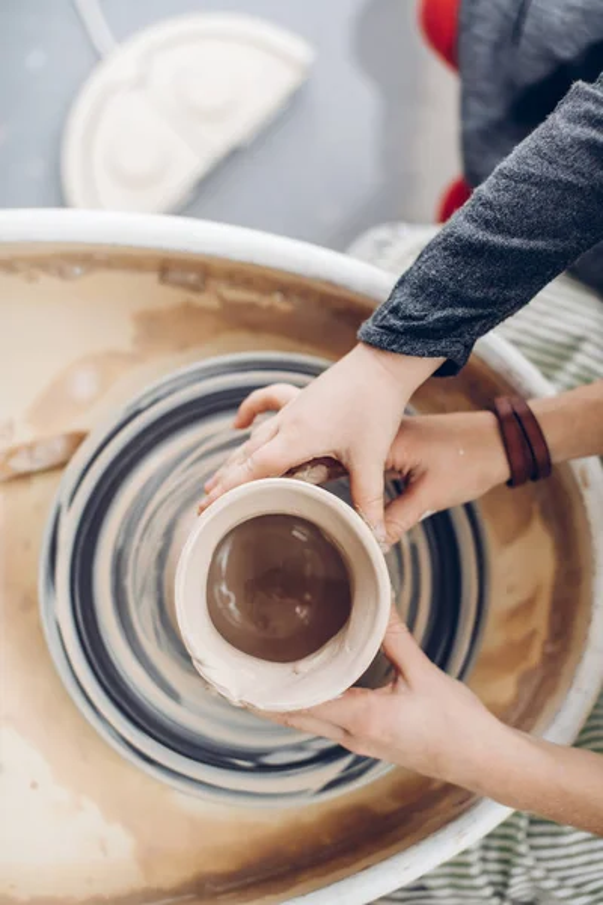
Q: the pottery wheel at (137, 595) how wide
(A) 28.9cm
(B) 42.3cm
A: A
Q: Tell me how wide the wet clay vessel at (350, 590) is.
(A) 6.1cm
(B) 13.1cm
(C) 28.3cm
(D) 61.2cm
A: B
